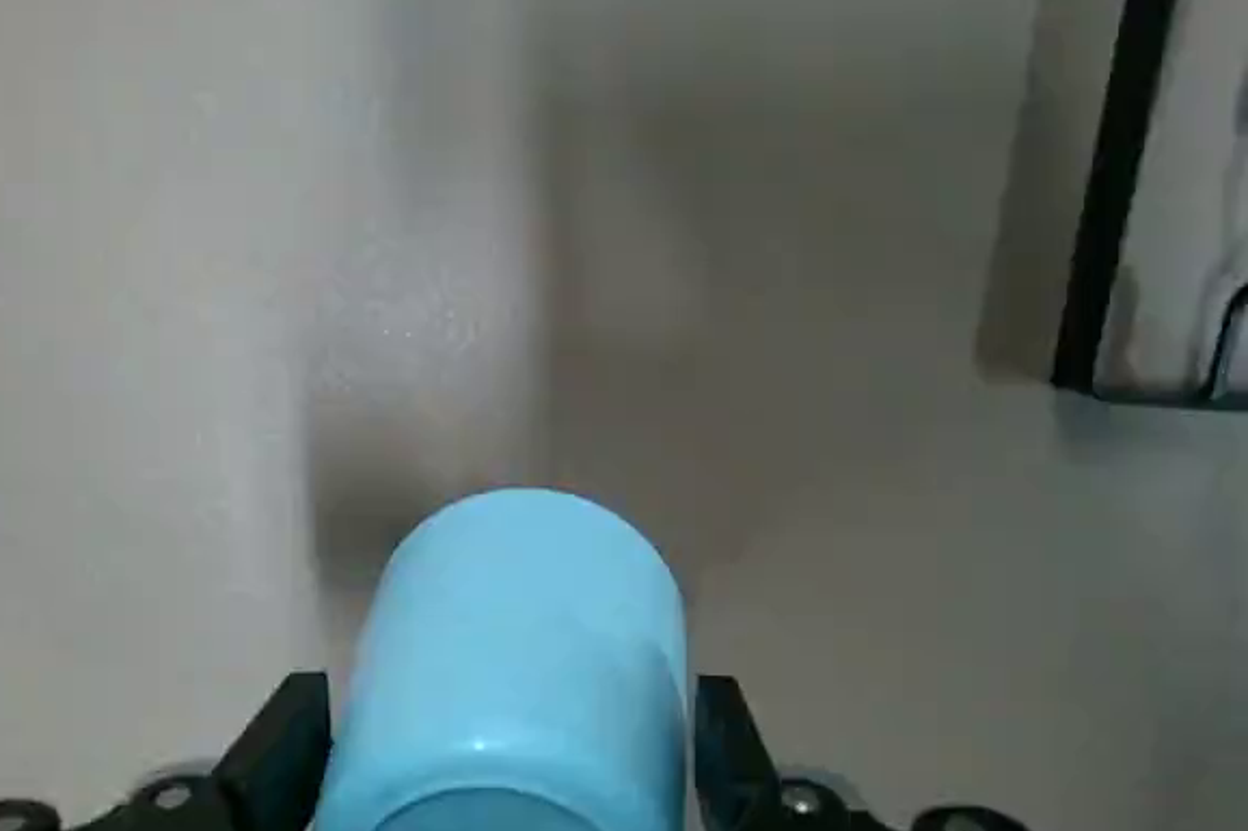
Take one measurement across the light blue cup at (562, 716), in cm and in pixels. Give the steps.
True size ≈ 5.4 cm
Edges: (344, 716), (683, 716)
Size in the image = 683 − 344 = 339 px
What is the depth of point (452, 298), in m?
0.180
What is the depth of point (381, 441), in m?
0.188
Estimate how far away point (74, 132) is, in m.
0.174
